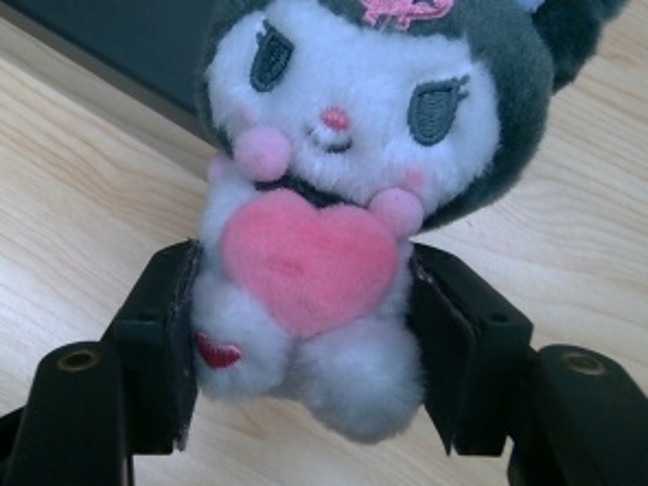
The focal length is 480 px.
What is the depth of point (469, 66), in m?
0.070
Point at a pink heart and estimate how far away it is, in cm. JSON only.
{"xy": [311, 257], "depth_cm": 7.2}
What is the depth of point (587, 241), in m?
0.212
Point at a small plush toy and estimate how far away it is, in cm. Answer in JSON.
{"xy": [373, 103], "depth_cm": 7.2}
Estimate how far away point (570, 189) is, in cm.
21.3
